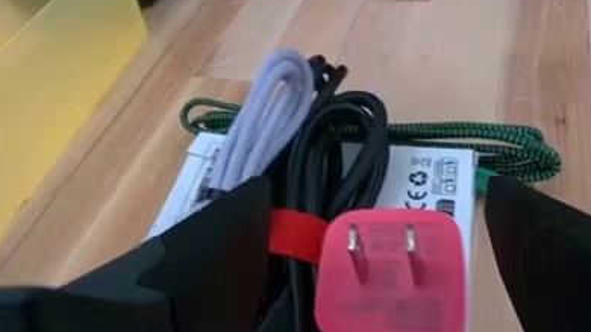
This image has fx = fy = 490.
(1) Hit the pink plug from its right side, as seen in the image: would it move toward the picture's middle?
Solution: yes
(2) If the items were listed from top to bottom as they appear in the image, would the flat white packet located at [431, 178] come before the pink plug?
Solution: yes
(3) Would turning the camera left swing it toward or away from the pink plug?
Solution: away from
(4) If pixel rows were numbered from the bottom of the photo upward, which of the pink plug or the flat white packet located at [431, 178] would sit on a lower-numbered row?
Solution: the pink plug
